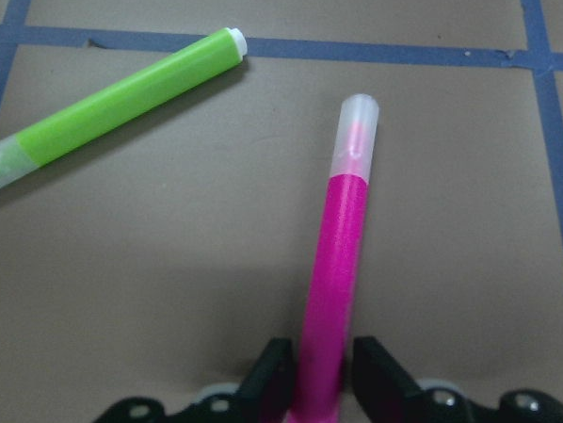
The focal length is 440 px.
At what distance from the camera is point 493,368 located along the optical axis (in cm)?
15.5

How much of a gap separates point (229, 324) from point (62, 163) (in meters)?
0.094

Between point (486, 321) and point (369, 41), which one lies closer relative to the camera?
point (486, 321)

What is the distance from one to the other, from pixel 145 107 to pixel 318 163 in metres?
0.074

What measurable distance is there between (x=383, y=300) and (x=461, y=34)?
0.130 metres

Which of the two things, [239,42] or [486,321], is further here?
[239,42]

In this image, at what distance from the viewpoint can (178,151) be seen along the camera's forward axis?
0.181 m

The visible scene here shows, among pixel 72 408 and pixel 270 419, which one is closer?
pixel 270 419

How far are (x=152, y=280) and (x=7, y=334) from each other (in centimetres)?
5.4

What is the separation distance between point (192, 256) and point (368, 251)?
0.221 ft

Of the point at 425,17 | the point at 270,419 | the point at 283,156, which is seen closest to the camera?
the point at 270,419

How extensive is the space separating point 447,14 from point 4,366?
0.234m

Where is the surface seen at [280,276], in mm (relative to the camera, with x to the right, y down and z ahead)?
(-1, 24, 165)

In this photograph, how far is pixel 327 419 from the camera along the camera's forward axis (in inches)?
5.58

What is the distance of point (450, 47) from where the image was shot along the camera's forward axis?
198 millimetres

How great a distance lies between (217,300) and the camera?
0.532 ft

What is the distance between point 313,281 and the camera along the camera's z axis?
15.8 centimetres

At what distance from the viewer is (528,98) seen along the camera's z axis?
190 millimetres

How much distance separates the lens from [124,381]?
153 millimetres

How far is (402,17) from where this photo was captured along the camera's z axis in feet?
0.667

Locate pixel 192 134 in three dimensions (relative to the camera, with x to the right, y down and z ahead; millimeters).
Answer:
(-37, -32, 183)

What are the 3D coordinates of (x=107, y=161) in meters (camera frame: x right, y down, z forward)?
(-0.071, -0.020, 0.179)

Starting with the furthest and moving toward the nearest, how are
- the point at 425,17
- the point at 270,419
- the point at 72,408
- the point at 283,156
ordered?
1. the point at 425,17
2. the point at 283,156
3. the point at 72,408
4. the point at 270,419
